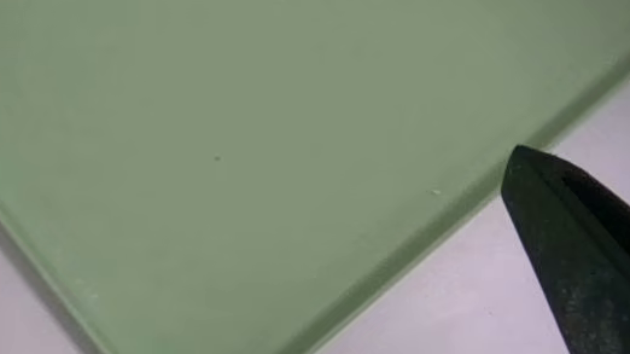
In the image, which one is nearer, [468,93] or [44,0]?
[44,0]

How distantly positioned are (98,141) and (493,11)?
0.624ft

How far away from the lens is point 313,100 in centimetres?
35.0

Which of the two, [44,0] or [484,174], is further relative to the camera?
[484,174]

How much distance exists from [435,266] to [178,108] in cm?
13.2

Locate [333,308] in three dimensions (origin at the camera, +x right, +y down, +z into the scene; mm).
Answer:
(6, 56, 340)

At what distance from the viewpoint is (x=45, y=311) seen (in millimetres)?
306

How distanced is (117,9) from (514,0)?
0.18 metres

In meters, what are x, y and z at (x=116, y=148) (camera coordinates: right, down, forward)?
(-0.084, -0.012, 0.322)

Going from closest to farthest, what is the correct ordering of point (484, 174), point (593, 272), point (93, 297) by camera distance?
point (593, 272) → point (93, 297) → point (484, 174)

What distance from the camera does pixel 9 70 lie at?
313mm

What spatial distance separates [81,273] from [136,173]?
48mm

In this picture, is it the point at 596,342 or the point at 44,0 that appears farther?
the point at 44,0

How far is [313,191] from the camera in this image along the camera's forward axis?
345 mm

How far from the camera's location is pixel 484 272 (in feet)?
1.19

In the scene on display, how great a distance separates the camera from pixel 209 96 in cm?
33.7

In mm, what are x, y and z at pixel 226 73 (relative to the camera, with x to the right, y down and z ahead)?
(-40, -45, 341)

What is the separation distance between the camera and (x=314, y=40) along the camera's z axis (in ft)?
1.16

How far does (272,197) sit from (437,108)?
0.283 feet

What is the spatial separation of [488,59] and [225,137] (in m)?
0.13

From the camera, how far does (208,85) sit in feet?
1.11

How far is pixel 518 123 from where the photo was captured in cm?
37.6

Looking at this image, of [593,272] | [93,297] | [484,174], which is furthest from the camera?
[484,174]
